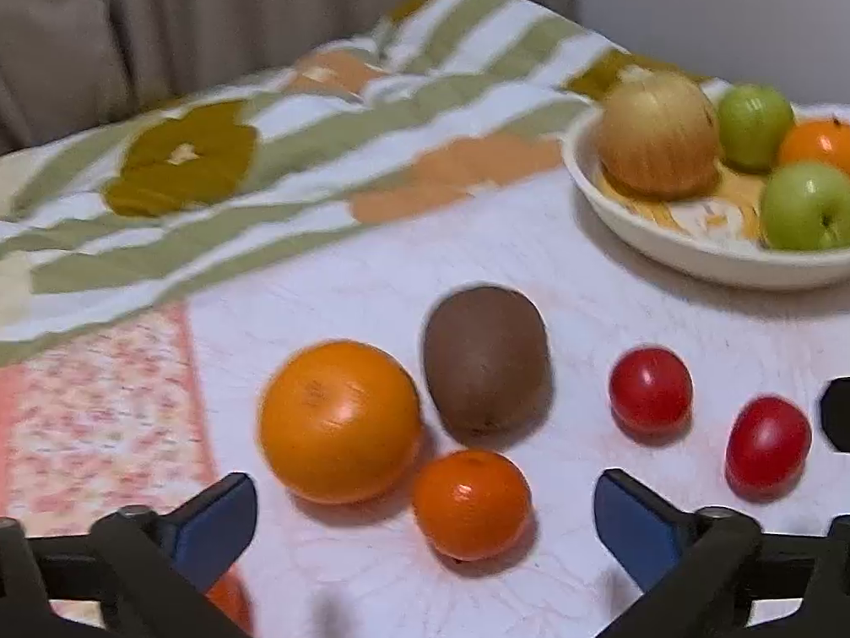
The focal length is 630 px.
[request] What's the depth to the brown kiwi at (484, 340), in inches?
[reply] about 9.1 inches
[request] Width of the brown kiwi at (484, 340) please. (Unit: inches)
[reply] about 1.9 inches
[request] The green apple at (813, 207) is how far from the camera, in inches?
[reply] about 9.5 inches
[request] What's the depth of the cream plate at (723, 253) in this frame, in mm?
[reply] about 245 millimetres
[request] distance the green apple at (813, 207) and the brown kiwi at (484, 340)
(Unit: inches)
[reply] about 6.5 inches
